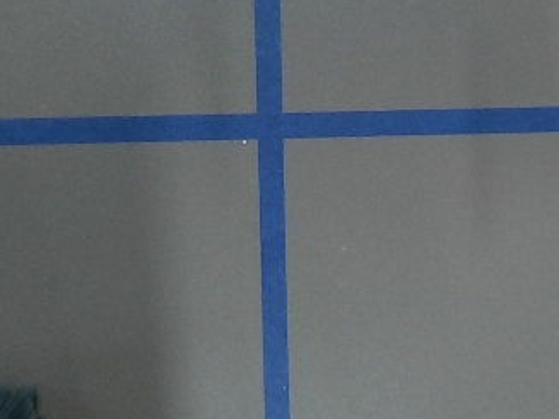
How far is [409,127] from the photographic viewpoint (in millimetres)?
305

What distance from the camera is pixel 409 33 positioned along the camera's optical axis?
0.304m

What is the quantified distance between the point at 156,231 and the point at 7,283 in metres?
0.060

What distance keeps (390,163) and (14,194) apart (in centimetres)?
14.4

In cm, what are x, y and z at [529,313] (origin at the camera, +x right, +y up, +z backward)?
(9.9, -4.1, -30.5)

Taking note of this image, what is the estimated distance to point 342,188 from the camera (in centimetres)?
30.7

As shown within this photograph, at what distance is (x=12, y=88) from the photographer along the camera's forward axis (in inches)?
12.21

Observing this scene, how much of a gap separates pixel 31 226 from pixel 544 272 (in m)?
0.200

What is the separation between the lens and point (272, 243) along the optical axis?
0.308m

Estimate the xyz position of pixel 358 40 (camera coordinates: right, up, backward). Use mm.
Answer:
(30, 65, -305)

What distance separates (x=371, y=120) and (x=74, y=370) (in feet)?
0.495

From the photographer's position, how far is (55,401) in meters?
0.314

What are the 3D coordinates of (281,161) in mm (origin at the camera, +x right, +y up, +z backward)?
(1, 18, -307)

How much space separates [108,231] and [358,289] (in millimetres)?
99

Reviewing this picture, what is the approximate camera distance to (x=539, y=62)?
302 mm

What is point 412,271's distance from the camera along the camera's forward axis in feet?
1.006

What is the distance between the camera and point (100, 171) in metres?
0.310

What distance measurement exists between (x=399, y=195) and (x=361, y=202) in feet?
0.049
